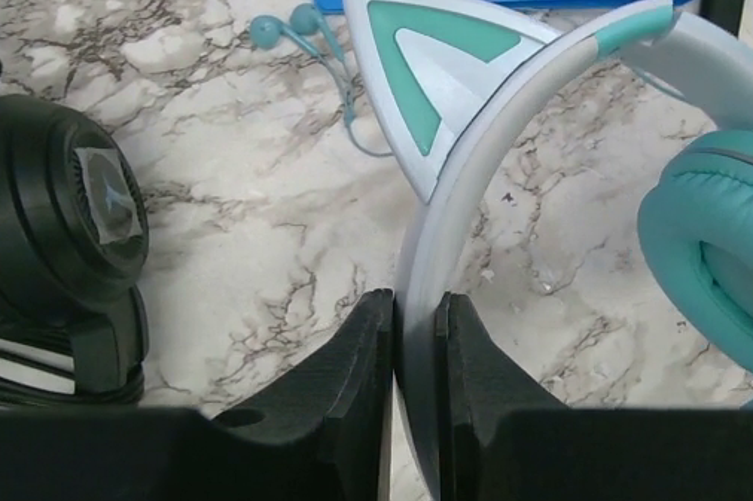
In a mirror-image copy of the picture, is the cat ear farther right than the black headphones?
no
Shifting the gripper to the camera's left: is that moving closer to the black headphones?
yes
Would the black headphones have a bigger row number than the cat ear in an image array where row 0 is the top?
yes
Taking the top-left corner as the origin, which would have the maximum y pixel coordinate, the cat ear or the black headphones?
the black headphones
